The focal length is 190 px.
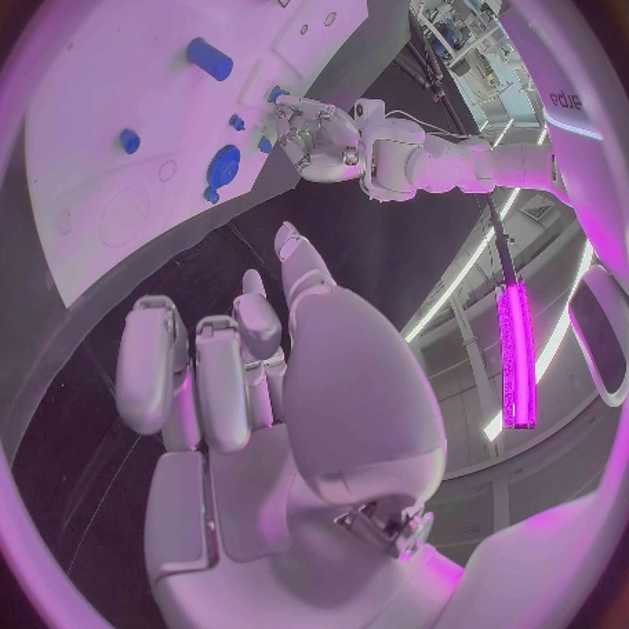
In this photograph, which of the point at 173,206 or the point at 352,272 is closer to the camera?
the point at 173,206

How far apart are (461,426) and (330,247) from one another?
2740mm

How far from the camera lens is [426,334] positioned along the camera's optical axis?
9.047ft

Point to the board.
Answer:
[105, 93]

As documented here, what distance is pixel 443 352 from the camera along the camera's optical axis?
2.507 metres

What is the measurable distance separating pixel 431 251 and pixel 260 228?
1.149 meters

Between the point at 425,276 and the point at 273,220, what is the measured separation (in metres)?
1.092

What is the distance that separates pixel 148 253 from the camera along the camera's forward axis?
19.8 centimetres

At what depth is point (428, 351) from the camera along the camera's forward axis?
2676 mm

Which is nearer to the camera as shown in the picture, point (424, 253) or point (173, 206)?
point (173, 206)

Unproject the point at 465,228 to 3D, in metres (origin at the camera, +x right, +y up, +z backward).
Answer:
(1.150, 0.515, -1.086)

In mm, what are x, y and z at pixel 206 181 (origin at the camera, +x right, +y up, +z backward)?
(-162, 162, -223)

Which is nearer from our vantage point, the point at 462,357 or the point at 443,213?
the point at 443,213

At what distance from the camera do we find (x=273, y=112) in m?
0.223

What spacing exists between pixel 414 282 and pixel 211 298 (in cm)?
129.4

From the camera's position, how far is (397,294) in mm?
1275

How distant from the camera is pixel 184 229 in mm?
256

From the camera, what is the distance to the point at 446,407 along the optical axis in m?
2.330
